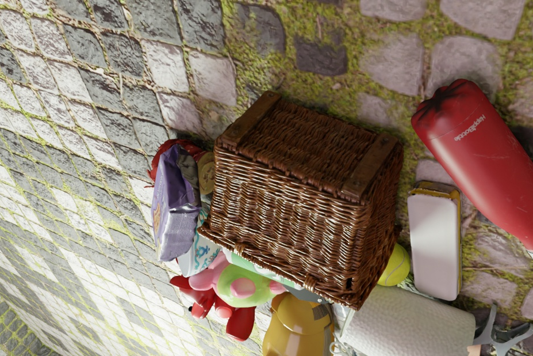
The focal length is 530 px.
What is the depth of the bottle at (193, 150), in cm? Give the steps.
Edges: (147, 171), (213, 187)
Real size ≈ 11.0 cm
Size in the image = sqrt((213 - 147)^2 + (187 - 171)^2) = 68 px
Depth = focal length * real size / size in the image = 530 * 11.0 / 68 = 85.7 cm
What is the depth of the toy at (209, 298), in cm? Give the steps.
Edges: (170, 282), (254, 319)
Real size ≈ 19.1 cm
Size in the image = sqrt((254 - 170)^2 + (319 - 282)^2) = 92 px
Depth = focal length * real size / size in the image = 530 * 19.1 / 92 = 110.0 cm
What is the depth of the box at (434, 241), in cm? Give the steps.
Edges: (434, 182), (434, 297)
Real size ≈ 15.6 cm
Size in the image = 297 - 182 = 115 px
Depth = focal length * real size / size in the image = 530 * 15.6 / 115 = 71.9 cm
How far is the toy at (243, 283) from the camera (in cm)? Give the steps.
Edges: (188, 278), (285, 290)
Real size ≈ 18.4 cm
Size in the image = sqrt((285 - 188)^2 + (290 - 278)^2) = 98 px
Depth = focal length * real size / size in the image = 530 * 18.4 / 98 = 99.5 cm
